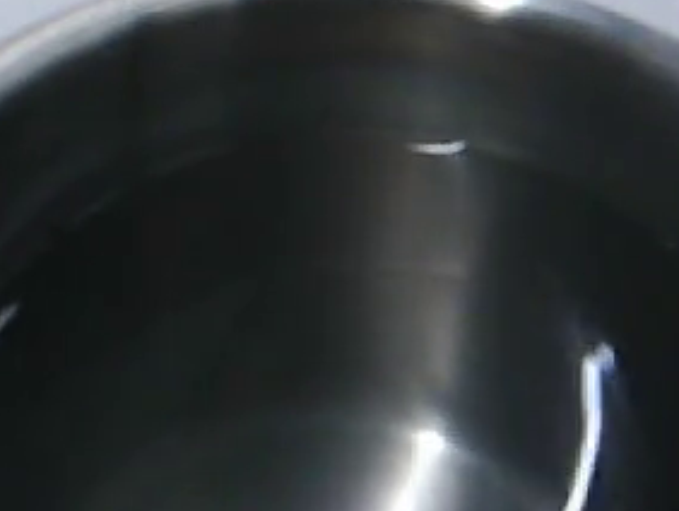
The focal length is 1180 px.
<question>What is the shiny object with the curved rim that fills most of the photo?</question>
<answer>It looks like the inside of a round metal container, such as a pot or a cup.</answer>
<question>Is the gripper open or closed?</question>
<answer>No gripper can be seen in the photo, so it isn't possible to tell.</answer>
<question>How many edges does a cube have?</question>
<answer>A cube has twelve edges.</answer>
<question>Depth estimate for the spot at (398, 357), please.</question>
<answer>12.0 cm</answer>
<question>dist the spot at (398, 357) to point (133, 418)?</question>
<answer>2.6 cm</answer>
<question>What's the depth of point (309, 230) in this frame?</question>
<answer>11.5 cm</answer>
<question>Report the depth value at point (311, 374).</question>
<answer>12.0 cm</answer>
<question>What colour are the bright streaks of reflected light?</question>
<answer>The bright streaks are white.</answer>
